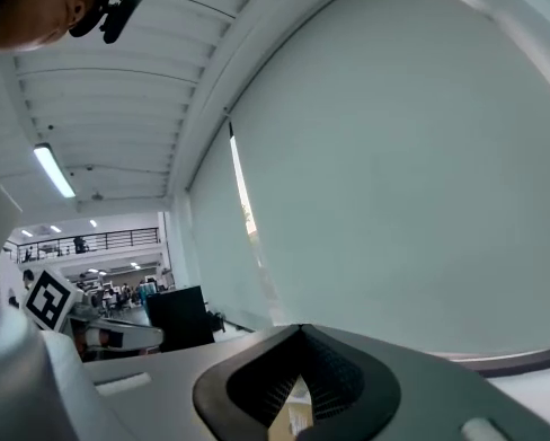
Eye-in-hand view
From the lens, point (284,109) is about 3 feet away.
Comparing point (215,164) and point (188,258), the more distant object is point (188,258).
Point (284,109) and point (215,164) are 4 feet apart.
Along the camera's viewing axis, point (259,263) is 4 feet out.
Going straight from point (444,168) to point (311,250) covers 2 feet.
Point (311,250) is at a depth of 3 feet.
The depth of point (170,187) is 10 feet.
